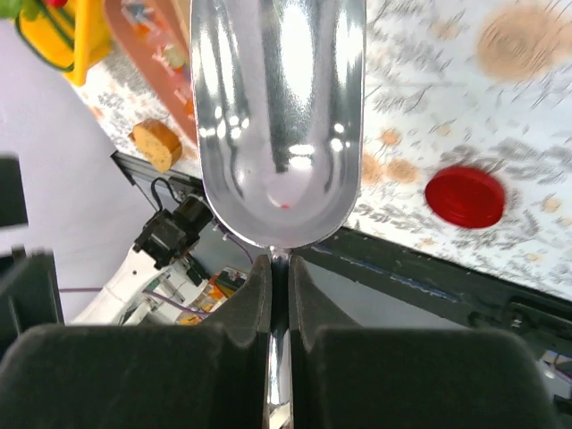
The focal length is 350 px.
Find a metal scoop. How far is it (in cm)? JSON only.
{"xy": [279, 63], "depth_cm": 11.6}
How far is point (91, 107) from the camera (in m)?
0.687
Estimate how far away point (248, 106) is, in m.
0.121
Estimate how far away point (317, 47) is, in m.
0.116
